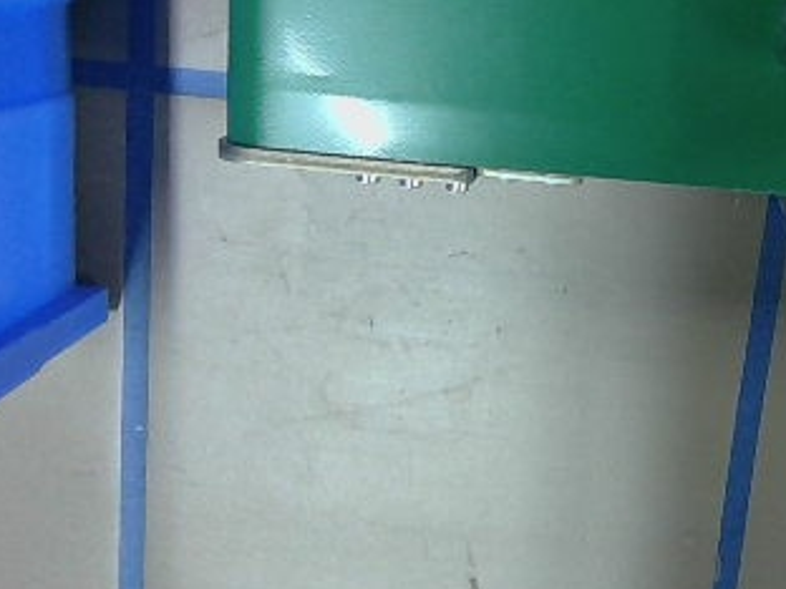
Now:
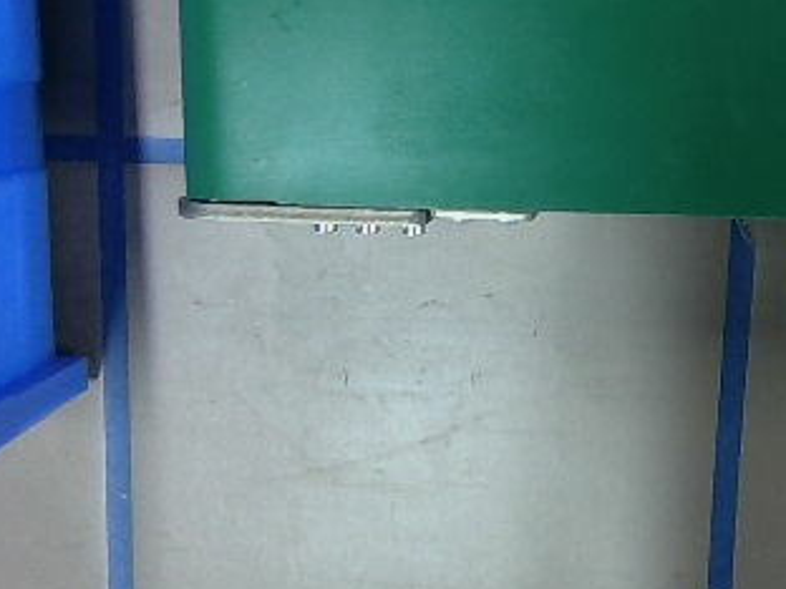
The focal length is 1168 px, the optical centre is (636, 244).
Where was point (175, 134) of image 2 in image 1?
[209, 67]
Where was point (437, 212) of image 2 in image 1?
[484, 171]
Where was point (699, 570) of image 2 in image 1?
[710, 531]
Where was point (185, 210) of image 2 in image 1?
[225, 152]
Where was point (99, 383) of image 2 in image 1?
[119, 315]
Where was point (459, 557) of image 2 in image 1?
[474, 506]
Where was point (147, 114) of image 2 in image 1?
[180, 44]
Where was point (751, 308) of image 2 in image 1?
[783, 277]
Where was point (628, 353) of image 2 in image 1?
[656, 315]
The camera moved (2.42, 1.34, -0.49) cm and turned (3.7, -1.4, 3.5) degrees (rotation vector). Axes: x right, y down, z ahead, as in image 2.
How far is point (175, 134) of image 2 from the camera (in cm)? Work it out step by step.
In image 1: (209, 67)
Lens distortion: small
Without the rotation = (209, 67) rotated by (-3.7, 1.4, -3.5) degrees = (236, 170)
Parallax in x = 236 − 175 = 61 px
Pixels from centre = 236 − 636 = -400 px
Depth = (focal length × move right − pixels from centre × move ahead) / parallax = (1168 × 2.42 − (-400) × (-0.49)) / 61 = (2826.56 − 196) / 61 = 2630.56 / 61 = 43.1 cm
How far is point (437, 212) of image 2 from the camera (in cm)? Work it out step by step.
In image 1: (484, 171)
Lens distortion: small
Without the rotation = (484, 171) rotated by (-3.7, 1.4, -3.5) degrees = (511, 255)
Parallax in x = 511 − 437 = 74 px
Pixels from centre = 511 − 636 = -125 px
Depth = (focal length × move right − pixels from centre × move ahead) / parallax = (1168 × 2.42 − (-125) × (-0.49)) / 74 = (2826.56 − 61.25) / 74 = 2765.31 / 74 = 37.4 cm
